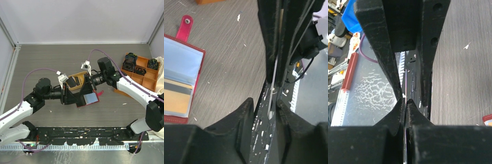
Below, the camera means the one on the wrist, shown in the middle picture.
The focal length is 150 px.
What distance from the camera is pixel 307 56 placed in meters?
0.42

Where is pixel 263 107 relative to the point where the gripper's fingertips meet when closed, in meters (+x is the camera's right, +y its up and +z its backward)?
(0.030, -0.049, -0.237)

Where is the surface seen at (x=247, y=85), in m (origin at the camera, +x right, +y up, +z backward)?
(0.006, -0.009, -0.380)

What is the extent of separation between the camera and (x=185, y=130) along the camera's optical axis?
0.117 ft

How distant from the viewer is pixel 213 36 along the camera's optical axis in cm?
36.9

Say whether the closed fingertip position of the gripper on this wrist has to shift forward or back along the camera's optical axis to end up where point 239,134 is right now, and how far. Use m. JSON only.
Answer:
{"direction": "back", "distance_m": 0.073}

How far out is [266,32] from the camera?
0.331 feet

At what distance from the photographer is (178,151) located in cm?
3.3

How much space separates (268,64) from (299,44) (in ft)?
1.17

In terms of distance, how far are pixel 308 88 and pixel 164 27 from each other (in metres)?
0.47

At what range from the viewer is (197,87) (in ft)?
1.01

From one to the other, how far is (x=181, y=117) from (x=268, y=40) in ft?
0.74

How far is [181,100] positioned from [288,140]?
253 millimetres

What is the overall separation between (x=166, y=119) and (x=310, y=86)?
47.2 centimetres

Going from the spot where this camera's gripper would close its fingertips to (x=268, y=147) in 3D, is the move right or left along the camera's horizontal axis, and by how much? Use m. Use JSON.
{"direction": "right", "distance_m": 0.036}

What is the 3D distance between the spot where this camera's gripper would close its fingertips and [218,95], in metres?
0.20

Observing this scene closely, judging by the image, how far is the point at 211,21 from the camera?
380 millimetres

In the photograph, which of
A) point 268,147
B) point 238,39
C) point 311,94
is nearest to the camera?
point 268,147

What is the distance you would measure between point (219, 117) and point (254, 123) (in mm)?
89

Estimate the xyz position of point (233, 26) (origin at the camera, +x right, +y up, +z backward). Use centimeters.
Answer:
(-3.4, 15.5, -41.8)

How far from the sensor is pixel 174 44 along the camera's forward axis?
0.30m

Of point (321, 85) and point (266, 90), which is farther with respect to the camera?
point (321, 85)

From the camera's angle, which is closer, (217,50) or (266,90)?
(217,50)

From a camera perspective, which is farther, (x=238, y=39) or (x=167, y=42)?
(x=238, y=39)

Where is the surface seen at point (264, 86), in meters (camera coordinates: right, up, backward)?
(0.052, -0.013, -0.410)

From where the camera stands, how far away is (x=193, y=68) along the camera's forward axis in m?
0.30

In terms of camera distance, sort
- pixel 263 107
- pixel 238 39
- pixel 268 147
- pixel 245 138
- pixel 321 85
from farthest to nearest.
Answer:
pixel 321 85
pixel 238 39
pixel 263 107
pixel 268 147
pixel 245 138
